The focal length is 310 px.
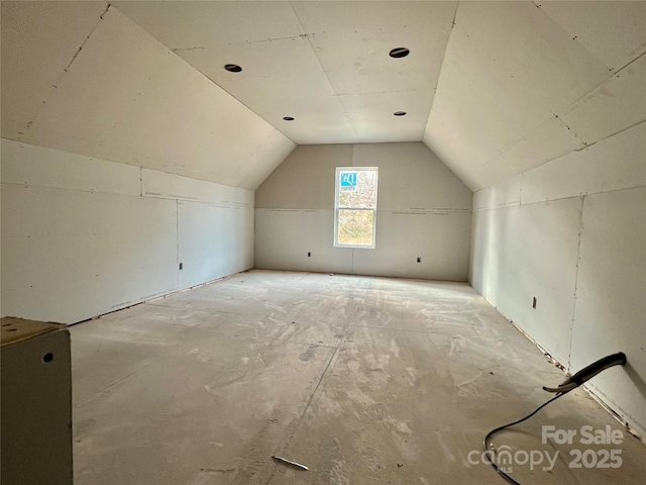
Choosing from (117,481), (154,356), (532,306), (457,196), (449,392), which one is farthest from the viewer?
(457,196)

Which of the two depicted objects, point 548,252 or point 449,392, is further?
point 548,252

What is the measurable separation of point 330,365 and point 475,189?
4.51m

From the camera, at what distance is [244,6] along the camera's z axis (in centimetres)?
215

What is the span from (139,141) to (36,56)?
4.32 feet

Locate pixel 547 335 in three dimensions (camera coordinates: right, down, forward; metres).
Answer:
(1.96, 0.81, 2.72)

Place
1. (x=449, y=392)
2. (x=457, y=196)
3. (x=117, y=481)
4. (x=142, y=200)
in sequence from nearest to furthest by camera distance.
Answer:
1. (x=117, y=481)
2. (x=449, y=392)
3. (x=142, y=200)
4. (x=457, y=196)

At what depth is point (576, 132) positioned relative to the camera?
224 cm

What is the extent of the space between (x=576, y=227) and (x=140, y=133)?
417 centimetres

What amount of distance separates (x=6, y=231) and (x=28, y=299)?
2.01ft

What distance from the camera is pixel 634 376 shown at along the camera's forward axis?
172 cm

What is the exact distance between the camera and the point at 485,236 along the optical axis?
485cm

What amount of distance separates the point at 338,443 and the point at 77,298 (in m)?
3.02

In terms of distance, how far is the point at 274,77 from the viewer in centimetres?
325

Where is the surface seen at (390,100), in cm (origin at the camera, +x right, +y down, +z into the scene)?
(83, -176, 387)

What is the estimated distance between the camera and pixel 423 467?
57.3 inches

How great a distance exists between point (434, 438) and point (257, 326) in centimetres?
204

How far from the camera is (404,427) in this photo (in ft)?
5.65

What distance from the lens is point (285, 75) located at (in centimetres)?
321

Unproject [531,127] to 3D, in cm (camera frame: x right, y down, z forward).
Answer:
(177, -97, 265)

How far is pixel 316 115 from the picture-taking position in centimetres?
452

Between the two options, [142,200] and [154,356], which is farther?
[142,200]

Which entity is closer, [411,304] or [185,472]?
[185,472]
